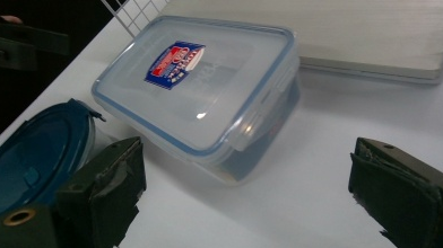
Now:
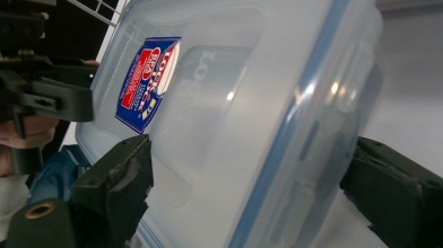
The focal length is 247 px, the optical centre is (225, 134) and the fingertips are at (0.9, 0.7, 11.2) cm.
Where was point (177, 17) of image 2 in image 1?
[201, 35]
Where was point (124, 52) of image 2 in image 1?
[154, 45]
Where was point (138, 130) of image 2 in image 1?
[167, 87]
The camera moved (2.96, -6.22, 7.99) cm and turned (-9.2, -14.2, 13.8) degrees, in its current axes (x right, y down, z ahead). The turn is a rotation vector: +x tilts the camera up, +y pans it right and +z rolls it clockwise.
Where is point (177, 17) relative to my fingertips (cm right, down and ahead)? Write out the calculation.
Same point in image 1: (201, 35)
Lens distortion: small
With the camera's turn undone = (201, 35) rotated by (9.2, 14.2, -13.8) degrees = (233, -12)
Shift in x = 233 - 177 = 56 px
Pixels from centre = 233 - 225 = 8 px
Depth = (focal length · move right - pixels from centre · move ahead) / shift = (247 · 2.96 - 8 · 7.99) / 56 = (731.12 - 63.92) / 56 = 667.2 / 56 = 11.9 cm
Right of the camera = (x - centre x) · depth / focal length = (177 - 225) · 11.9 / 247 = -2.3 cm
Down from the camera = (y - centre y) · depth / focal length = (17 - 134) · 11.9 / 247 = -5.6 cm
Offset = (right, down, depth) - fingertips = (-2.3, -5.6, 11.9) - (0.9, 0.7, 11.2) = (-3.2, -6.3, 0.7) cm
Is that point where the fingertips would close? no
